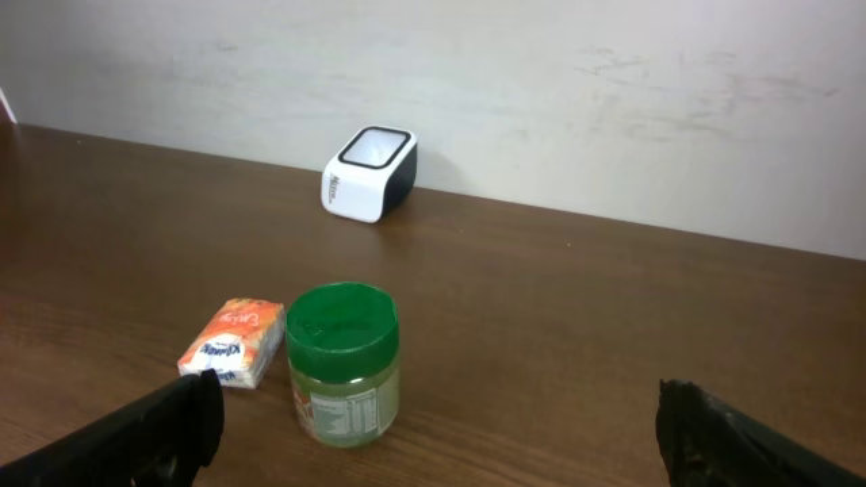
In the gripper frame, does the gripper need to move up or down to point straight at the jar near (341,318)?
Down.
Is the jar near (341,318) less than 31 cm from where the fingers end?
Yes.
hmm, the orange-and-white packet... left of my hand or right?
Left.
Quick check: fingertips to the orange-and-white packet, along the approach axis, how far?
~17.8 cm.
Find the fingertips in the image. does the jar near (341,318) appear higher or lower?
Higher.
